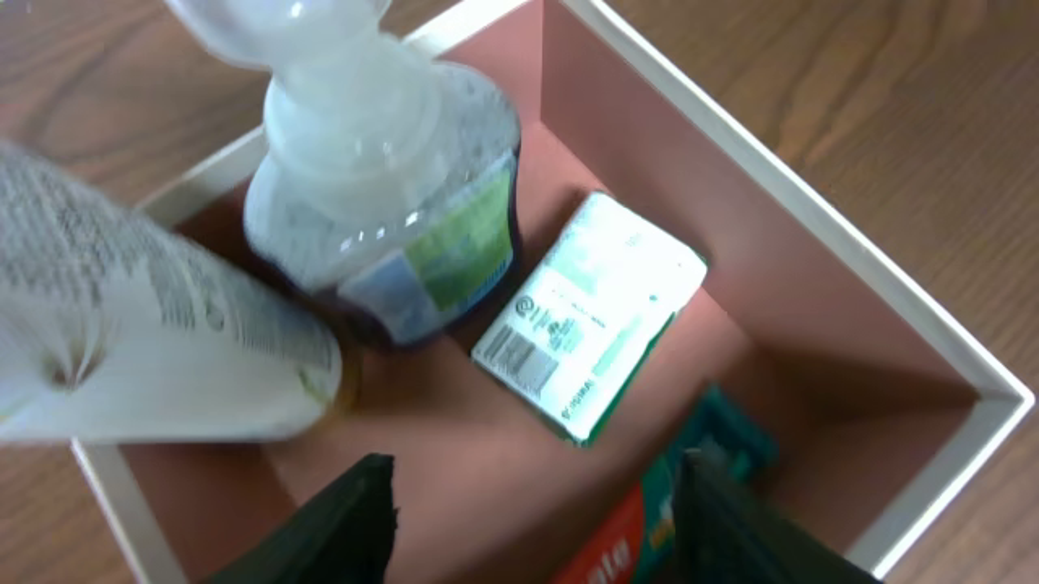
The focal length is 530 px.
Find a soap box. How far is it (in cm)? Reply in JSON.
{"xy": [564, 346], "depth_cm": 19.4}
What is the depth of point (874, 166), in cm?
25.1
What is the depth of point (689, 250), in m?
0.20
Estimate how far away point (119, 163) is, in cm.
25.8
